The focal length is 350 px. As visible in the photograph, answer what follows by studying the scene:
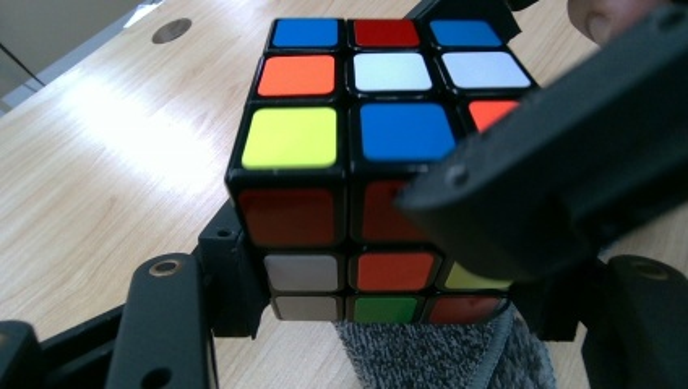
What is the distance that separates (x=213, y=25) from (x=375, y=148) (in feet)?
1.259

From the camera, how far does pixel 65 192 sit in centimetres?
26.9

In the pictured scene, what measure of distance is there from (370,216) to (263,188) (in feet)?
0.069

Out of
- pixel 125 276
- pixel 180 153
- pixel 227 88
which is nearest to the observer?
pixel 125 276

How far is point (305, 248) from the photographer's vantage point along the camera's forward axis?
7.7 cm

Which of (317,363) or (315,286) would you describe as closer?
(315,286)

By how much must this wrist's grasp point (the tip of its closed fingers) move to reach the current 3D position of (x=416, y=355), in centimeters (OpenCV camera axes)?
(1.8, 5.9, 2.1)

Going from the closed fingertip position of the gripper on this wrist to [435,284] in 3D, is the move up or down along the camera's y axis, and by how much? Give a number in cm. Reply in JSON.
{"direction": "down", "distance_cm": 2.0}

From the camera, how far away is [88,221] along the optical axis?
0.244 meters

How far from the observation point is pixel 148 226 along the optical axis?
0.228 m

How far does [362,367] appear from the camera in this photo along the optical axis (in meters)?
0.137

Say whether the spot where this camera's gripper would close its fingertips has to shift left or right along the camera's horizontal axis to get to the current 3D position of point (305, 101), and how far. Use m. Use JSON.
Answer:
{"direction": "left", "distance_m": 0.018}

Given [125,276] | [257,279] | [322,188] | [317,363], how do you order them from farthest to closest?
1. [125,276]
2. [317,363]
3. [257,279]
4. [322,188]

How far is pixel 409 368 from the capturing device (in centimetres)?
13.2

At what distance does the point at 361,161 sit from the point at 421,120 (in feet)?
0.054

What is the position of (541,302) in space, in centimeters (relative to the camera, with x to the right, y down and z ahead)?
(4.5, 2.5, 8.0)

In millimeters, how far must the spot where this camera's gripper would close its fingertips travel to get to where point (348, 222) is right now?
42

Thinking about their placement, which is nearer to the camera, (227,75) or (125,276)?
(125,276)

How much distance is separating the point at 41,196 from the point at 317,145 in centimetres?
31.1

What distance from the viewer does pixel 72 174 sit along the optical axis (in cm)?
28.0

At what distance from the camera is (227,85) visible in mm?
301

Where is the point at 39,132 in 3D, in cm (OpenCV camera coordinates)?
(-28.9, -6.0, 33.1)

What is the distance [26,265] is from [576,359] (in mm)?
318

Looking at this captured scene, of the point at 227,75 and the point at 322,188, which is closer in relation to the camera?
the point at 322,188

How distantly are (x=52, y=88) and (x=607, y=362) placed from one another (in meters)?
0.505

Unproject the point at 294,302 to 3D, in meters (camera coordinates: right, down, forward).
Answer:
(-0.013, 0.029, 0.094)

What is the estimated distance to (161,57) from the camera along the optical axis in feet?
1.183
